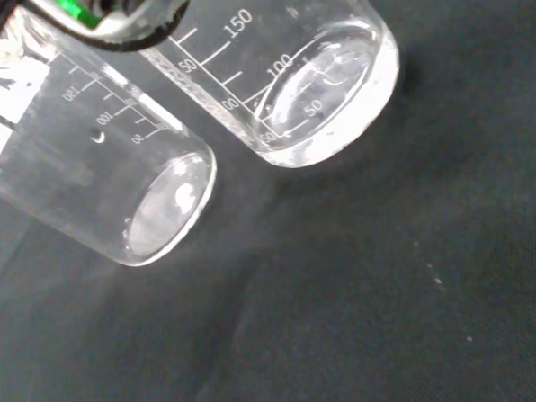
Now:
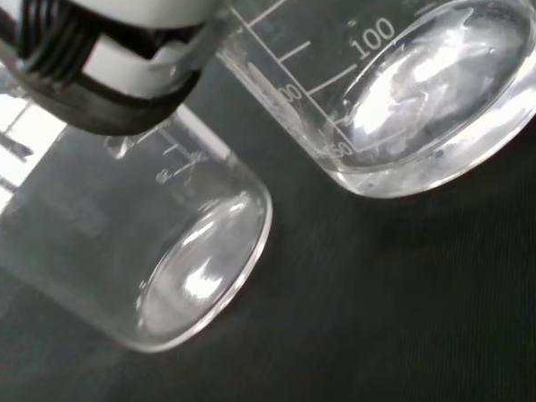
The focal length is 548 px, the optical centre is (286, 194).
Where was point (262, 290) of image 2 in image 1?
[211, 225]
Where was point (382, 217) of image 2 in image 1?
[292, 175]
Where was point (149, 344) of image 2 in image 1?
[134, 261]
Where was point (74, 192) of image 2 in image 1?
[70, 155]
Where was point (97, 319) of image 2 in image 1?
[94, 244]
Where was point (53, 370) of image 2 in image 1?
[64, 279]
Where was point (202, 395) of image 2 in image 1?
[168, 296]
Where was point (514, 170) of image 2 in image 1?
[371, 148]
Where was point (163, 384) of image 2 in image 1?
[142, 289]
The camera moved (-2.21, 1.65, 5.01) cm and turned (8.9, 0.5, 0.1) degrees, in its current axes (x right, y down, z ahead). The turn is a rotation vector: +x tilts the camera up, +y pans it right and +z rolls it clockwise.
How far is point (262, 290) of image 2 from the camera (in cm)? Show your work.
Same point in image 1: (211, 225)
Lens distortion: small
Corrected for the turn = (211, 225) rotated by (-8.9, -0.5, -0.1) degrees = (205, 312)
Disparity in x = 205 − 262 = -57 px
Pixels from centre = 205 − 286 = -81 px
Depth = (focal length × move right − pixels from centre × move ahead) / disparity = (548 × (-2.21) − (-81) × 5.01) / (-57) = (-1211.08 − (-405.81)) / (-57) = -805.27 / (-57) = 14.1 cm
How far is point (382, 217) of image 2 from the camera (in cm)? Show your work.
Same point in image 1: (292, 175)
Lens distortion: small
Corrected for the turn = (292, 175) rotated by (-8.9, -0.5, -0.1) degrees = (287, 260)
Disparity in x = 287 − 382 = -95 px
Pixels from centre = 287 − 286 = 1 px
Depth = (focal length × move right − pixels from centre × move ahead) / disparity = (548 × (-2.21) − 1 × 5.01) / (-95) = (-1211.08 − 5.01) / (-95) = -1216.09 / (-95) = 12.8 cm
